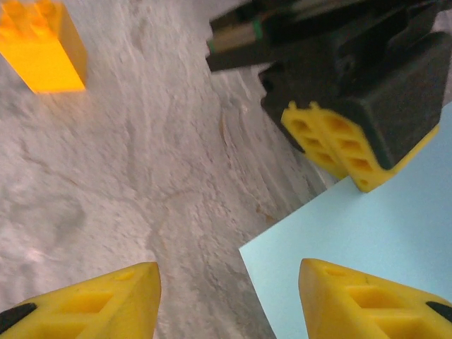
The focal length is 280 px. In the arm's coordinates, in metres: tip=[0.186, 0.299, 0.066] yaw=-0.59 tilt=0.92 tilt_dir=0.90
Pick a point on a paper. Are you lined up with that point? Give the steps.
Paper: pixel (367, 233)
Spot straight below the gripper: (220, 286)
Error right in the image: about 0.072 m
Error up in the image: about 0.023 m
Image right, in the arm's axes = (cos(yaw), sin(yaw)) = (cos(-0.59), sin(-0.59)) = (0.831, -0.556)
Image up, in the arm's axes = (-sin(yaw), cos(yaw)) = (0.556, 0.831)
Move = error right * image right + error up * image up = 0.072 * (0.831, -0.556) + 0.023 * (0.556, 0.831) = (0.073, -0.021) m
Goal = tip + move = (0.186, 0.299) + (0.073, -0.021) = (0.259, 0.278) m
Distance to move = sqrt(0.073^2 + (-0.021)^2) = 0.076 m
Lined up (within 0.02 m)? 0.076 >= 0.02, so no
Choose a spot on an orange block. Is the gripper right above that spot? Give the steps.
Orange block: pixel (42, 46)
Spot straight below the gripper: (220, 286)
Error right in the image: about -0.096 m
Error up in the image: about 0.115 m
Image right, in the arm's axes = (cos(yaw), sin(yaw)) = (cos(-0.59), sin(-0.59)) = (0.831, -0.556)
Image up, in the arm's axes = (-sin(yaw), cos(yaw)) = (0.556, 0.831)
Move = error right * image right + error up * image up = -0.096 * (0.831, -0.556) + 0.115 * (0.556, 0.831) = (-0.016, 0.149) m
Goal = tip + move = (0.186, 0.299) + (-0.016, 0.149) = (0.170, 0.448) m
Distance to move = sqrt((-0.016)^2 + 0.149^2) = 0.150 m
Lined up (within 0.02 m)? 0.150 >= 0.02, so no
